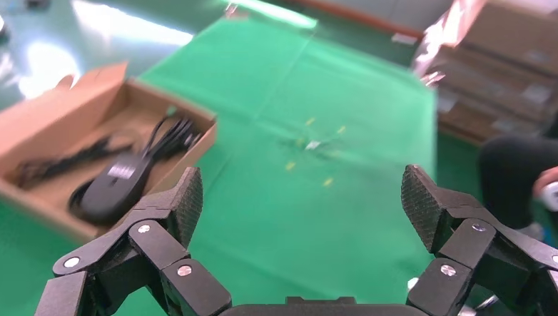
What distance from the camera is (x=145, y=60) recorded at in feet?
6.472

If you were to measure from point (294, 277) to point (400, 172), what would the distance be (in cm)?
27.7

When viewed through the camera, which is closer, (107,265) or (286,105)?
(107,265)

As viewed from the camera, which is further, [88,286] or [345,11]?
[345,11]

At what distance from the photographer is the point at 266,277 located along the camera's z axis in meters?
0.375

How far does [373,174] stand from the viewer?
524 mm

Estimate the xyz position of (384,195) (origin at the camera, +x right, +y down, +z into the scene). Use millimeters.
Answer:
(170, 61, 494)

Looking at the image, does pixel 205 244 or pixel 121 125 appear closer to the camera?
pixel 205 244

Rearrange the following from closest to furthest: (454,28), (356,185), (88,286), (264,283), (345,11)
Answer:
(88,286), (264,283), (356,185), (454,28), (345,11)

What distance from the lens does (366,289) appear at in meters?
0.383

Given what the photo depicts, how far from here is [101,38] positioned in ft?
6.813

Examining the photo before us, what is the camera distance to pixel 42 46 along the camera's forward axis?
1.924 meters

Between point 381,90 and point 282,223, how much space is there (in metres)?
0.436

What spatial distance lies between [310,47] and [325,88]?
0.179m

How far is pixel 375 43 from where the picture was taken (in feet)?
8.760

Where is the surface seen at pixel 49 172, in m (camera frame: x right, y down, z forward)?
(-0.319, 0.021, 0.432)

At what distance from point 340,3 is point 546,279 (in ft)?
10.473

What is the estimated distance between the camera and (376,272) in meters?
0.400

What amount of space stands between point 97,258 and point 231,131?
45.8cm

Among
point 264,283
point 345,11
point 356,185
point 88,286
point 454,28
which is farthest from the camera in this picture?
point 345,11

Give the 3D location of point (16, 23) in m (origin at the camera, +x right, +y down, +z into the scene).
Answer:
(-1.730, -0.888, 2.056)

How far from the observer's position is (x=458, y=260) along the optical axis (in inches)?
3.44

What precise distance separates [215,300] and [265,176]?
41.1 centimetres
